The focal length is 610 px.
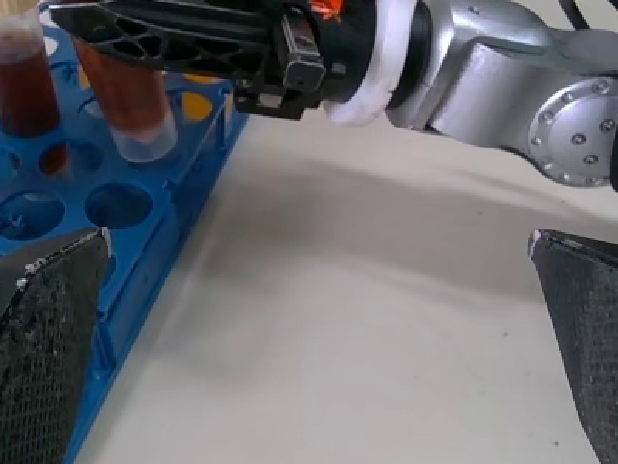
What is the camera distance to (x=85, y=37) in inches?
7.95

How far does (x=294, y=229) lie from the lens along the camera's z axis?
31.0 cm

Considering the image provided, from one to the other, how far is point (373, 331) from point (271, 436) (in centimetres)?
6.6

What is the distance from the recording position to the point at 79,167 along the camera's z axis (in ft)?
0.872

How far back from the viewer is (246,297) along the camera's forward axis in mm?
280

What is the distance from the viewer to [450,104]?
24.0cm

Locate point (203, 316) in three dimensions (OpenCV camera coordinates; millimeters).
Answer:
(-47, 37, 271)

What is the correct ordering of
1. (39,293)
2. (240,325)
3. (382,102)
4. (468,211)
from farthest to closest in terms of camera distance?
(468,211), (240,325), (382,102), (39,293)

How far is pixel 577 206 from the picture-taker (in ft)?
1.136

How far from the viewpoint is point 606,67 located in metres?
0.238

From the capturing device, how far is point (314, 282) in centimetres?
29.1

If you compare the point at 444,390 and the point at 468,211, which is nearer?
the point at 444,390

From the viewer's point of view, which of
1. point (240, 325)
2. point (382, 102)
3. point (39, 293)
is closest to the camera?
point (39, 293)

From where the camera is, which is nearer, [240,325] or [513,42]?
[513,42]

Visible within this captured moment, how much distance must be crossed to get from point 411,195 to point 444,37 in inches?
4.80

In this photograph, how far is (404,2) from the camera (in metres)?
0.210

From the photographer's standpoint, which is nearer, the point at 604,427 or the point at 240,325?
the point at 604,427

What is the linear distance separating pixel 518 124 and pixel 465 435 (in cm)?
12.4

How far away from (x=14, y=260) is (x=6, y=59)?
0.195 m

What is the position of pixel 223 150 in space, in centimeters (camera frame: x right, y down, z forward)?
(-4.7, -4.4, 32.8)

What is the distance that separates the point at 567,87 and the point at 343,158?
0.139 meters

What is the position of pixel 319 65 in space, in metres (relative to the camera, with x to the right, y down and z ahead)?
(0.003, -0.054, 0.200)

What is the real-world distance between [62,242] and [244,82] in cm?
14.4
